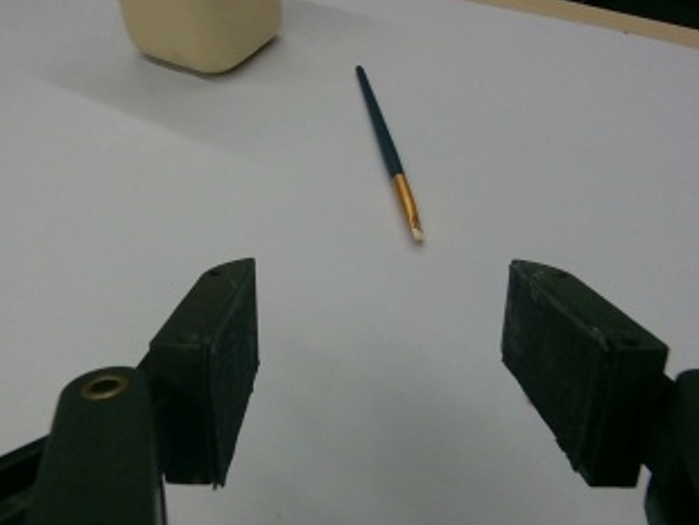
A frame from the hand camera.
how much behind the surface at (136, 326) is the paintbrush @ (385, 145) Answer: The paintbrush @ (385, 145) is farther by 2.7 inches.
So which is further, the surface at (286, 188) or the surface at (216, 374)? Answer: The surface at (286, 188).
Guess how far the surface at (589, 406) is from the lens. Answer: About 2.9 inches from the camera.
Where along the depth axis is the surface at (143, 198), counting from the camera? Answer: It's 9.5 inches away.
